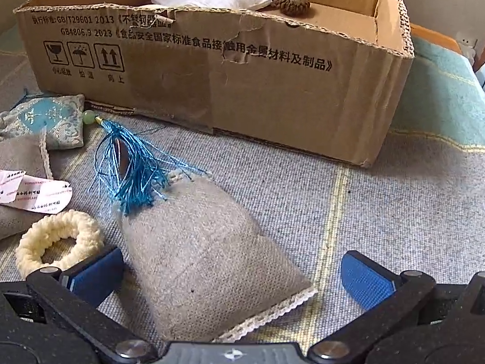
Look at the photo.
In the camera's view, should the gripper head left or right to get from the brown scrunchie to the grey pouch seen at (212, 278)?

left

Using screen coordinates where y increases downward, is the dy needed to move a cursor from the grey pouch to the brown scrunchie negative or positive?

negative

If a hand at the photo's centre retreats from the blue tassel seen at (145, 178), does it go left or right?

right

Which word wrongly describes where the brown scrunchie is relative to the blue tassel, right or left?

left

